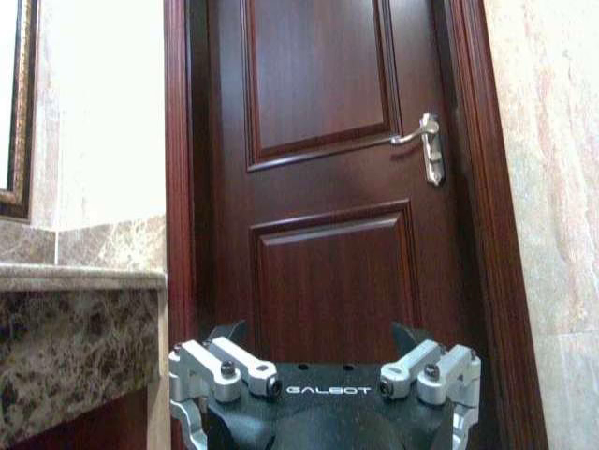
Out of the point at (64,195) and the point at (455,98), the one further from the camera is the point at (64,195).
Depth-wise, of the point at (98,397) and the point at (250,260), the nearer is the point at (98,397).
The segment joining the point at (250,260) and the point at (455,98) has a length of 0.618 meters.
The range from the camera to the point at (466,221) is 0.716 meters.
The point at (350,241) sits 0.820 meters from the camera.
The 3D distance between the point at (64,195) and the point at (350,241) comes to 0.870 meters.
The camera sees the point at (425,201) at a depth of 0.782 meters.
